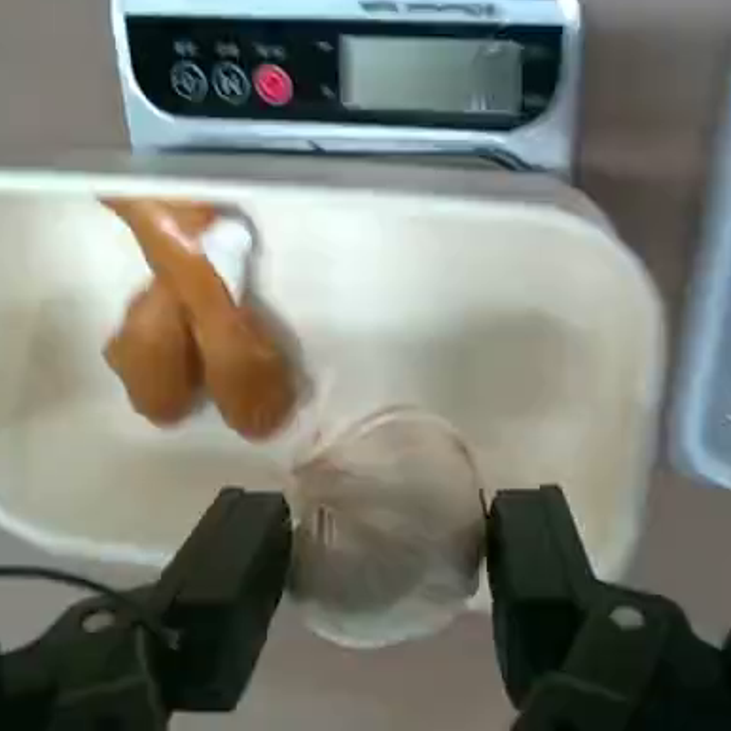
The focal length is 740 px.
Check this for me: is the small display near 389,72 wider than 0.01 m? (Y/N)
Y

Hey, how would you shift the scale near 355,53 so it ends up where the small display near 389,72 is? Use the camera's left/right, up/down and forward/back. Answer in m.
Right 0.011 m, down 0.006 m, forward 0.001 m

